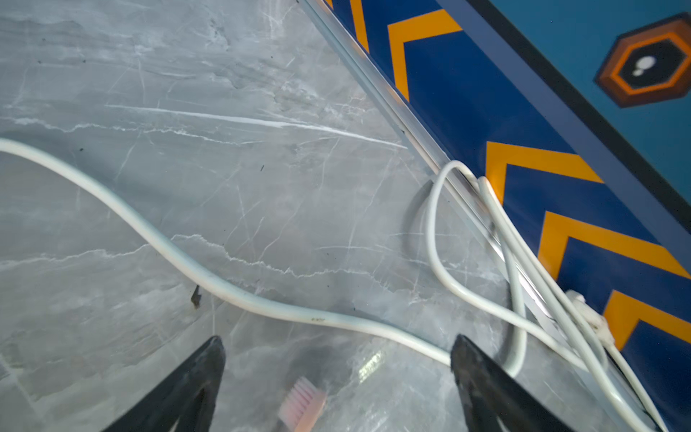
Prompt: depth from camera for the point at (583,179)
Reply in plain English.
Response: The image puts the point at (583,179) at a depth of 181 millimetres.

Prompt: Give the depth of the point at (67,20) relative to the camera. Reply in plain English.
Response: From the lens, the point at (67,20) is about 189 millimetres away.

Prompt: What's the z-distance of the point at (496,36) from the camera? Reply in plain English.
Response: Along the camera's viewing axis, the point at (496,36) is 183 millimetres out.

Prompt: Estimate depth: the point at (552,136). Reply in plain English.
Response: From the lens, the point at (552,136) is about 183 millimetres away.

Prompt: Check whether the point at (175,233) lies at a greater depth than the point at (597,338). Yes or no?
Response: no

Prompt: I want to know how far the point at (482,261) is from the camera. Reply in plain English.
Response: The distance from the camera to the point at (482,261) is 197 millimetres.

